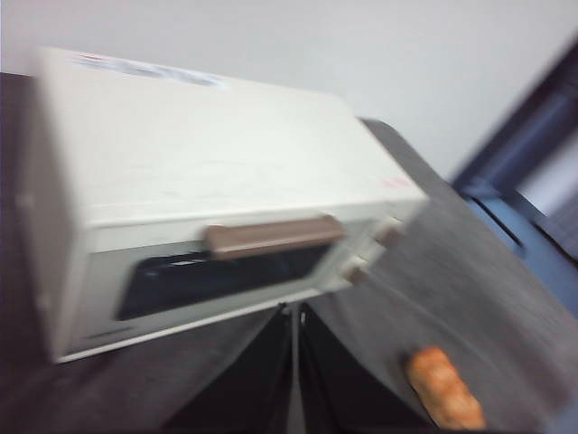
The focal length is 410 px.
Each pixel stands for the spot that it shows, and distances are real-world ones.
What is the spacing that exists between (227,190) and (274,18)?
0.559 m

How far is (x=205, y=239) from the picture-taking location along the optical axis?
30.3cm

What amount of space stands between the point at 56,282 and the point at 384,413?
0.312m

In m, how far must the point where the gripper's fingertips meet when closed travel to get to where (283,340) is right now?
0.028

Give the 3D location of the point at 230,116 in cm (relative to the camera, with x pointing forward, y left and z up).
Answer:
(40.3, 6.4, 9.9)

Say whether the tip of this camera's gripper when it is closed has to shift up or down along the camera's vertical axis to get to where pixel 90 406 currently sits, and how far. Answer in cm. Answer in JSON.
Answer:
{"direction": "down", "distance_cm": 13.5}

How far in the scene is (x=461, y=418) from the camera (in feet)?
1.576

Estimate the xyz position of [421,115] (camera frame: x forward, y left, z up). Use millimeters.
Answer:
(1246, -380, 310)

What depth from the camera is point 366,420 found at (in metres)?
0.067

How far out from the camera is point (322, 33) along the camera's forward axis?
0.844m

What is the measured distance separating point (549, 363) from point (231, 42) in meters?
0.798

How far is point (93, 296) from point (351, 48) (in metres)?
0.794

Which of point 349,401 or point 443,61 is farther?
point 443,61

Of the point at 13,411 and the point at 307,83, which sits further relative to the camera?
the point at 307,83

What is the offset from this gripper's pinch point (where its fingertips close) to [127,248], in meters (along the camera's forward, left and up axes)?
(0.158, 0.116, 0.009)

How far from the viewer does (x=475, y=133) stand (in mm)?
1493

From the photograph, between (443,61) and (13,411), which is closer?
(13,411)

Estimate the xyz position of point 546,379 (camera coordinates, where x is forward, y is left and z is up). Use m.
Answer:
(0.675, -0.412, -0.266)

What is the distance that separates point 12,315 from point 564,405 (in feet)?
2.519

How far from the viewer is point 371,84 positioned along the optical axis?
103.5 centimetres

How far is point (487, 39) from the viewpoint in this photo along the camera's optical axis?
1120mm

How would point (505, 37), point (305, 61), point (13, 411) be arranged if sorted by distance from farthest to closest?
point (505, 37) → point (305, 61) → point (13, 411)

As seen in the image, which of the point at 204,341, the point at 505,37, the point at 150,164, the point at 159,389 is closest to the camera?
the point at 150,164

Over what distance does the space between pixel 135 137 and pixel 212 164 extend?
0.201 ft

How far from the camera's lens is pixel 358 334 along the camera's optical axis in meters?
0.559

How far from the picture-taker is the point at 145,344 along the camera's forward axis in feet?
1.377

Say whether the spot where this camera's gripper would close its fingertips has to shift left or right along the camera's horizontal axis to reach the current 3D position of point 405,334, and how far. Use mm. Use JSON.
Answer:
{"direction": "right", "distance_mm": 158}
